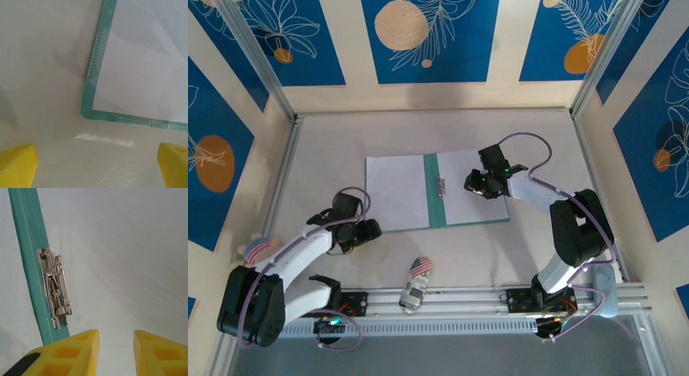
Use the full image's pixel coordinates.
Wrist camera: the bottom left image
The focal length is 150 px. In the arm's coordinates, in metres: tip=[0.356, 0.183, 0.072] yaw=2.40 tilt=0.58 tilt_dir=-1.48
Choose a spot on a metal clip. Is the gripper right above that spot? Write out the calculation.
Metal clip: pixel (56, 290)
Going straight down, the gripper lands at: (141, 313)
Offset right in the image ≈ -0.104 m
Offset up in the image ≈ 0.016 m
Image right, in the arm's axes = (cos(yaw), sin(yaw)) = (cos(2.40), sin(2.40)) = (-0.737, 0.675)
Image up, in the arm's axes = (-sin(yaw), cos(yaw)) = (-0.675, -0.737)
Move = offset right × image right + offset up × image up = -0.104 × (-0.737, 0.675) + 0.016 × (-0.675, -0.737) = (0.066, -0.082) m
Goal = tip + move = (0.356, 0.183) + (0.066, -0.082) = (0.422, 0.101) m
Length of the move = √(0.066² + (-0.082)²) = 0.105 m
Lined up (within 0.02 m)? 0.105 ≥ 0.02, so no
